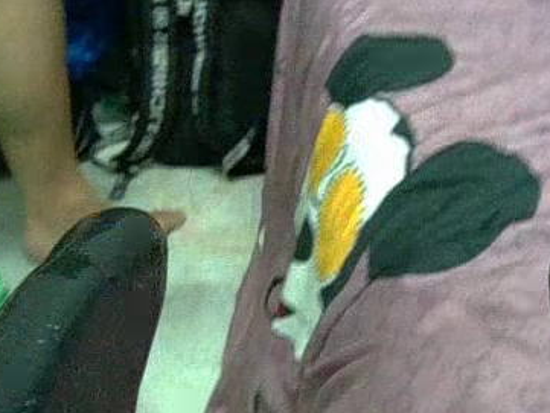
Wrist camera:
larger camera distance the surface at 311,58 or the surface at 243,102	The surface at 243,102
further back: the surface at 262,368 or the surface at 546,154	The surface at 262,368
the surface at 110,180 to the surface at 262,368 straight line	68 cm
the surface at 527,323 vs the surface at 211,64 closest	The surface at 527,323
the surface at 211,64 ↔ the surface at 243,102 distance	8 cm
